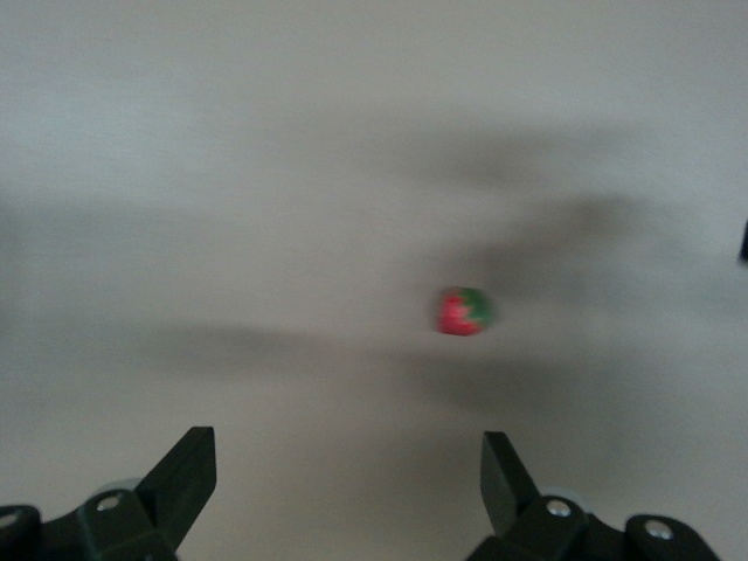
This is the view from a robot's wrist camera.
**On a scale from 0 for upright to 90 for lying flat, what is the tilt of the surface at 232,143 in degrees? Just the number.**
90

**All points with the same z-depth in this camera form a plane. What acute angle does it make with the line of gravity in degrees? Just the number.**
81

